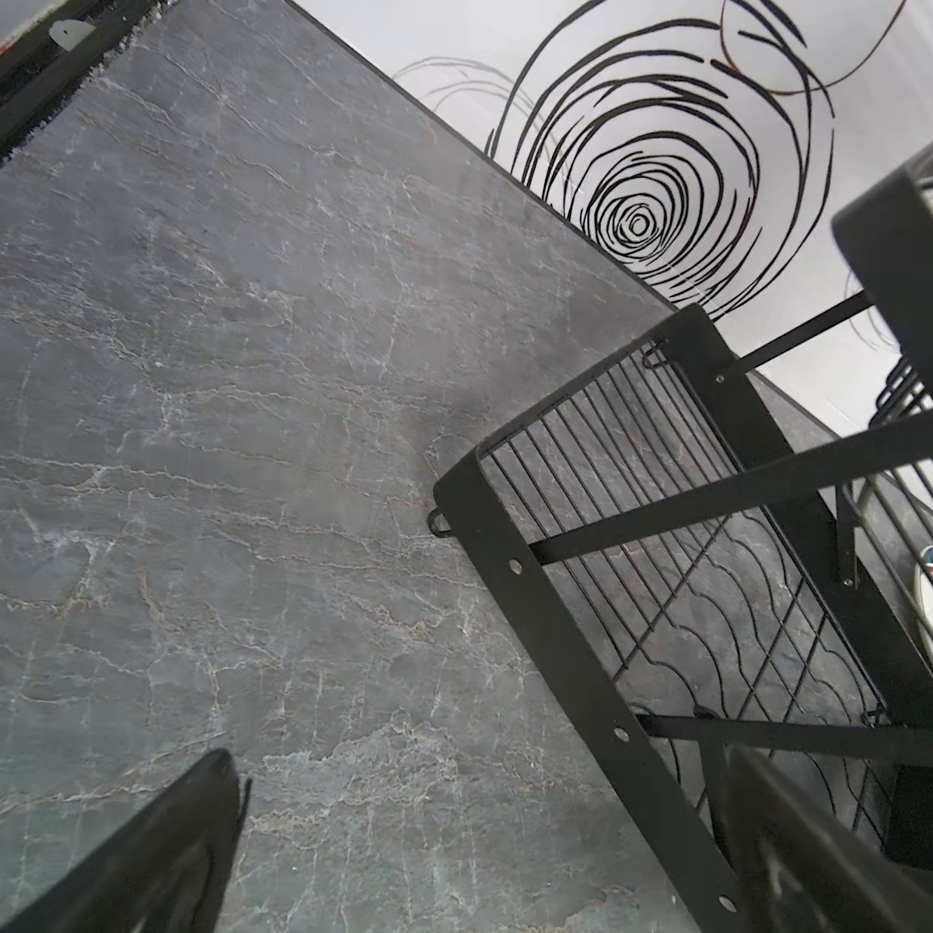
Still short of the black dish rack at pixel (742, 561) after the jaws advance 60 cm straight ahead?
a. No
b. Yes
a.
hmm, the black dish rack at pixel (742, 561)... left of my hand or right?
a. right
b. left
a.
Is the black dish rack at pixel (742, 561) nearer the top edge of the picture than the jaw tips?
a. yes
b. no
a.
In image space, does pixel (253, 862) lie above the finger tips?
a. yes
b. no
b.
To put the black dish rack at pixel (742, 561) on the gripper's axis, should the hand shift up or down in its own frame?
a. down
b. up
a.
